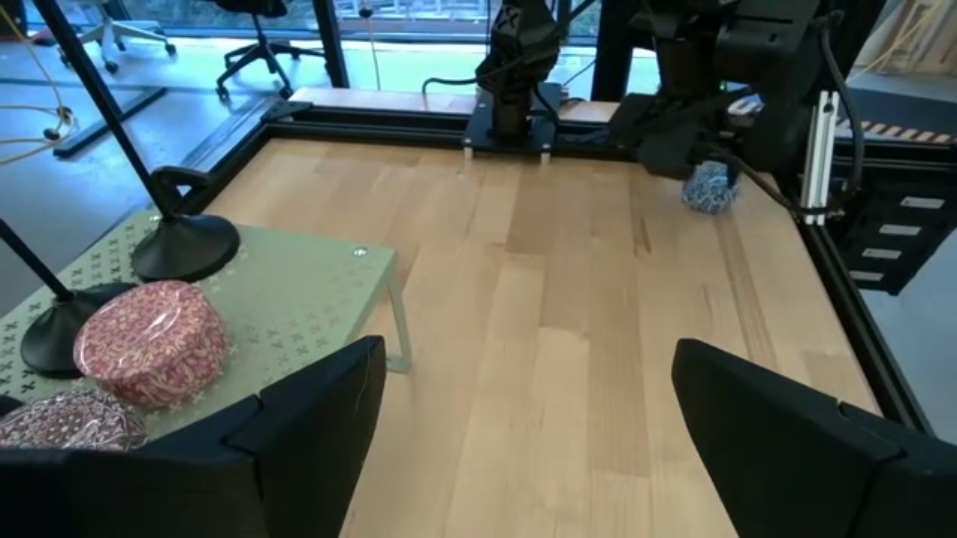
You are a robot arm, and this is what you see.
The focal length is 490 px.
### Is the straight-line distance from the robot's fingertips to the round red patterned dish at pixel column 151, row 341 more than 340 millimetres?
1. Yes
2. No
2

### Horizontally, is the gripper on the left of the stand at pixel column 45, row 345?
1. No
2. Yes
1

